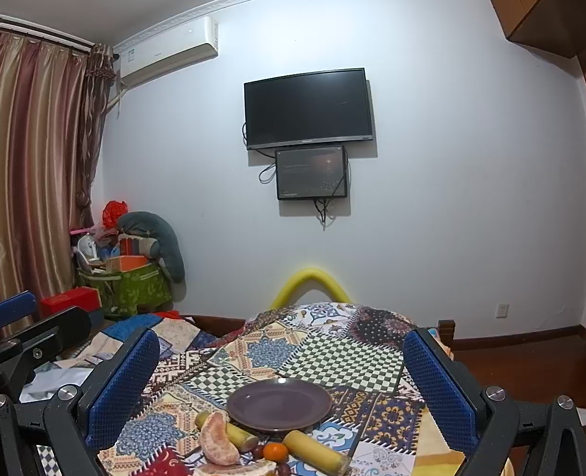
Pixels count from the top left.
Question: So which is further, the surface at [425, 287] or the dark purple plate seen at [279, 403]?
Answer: the surface at [425, 287]

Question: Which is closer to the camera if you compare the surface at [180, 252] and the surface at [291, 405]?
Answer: the surface at [291, 405]

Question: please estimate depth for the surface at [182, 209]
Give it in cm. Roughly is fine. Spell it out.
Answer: one hundred eighty-five centimetres

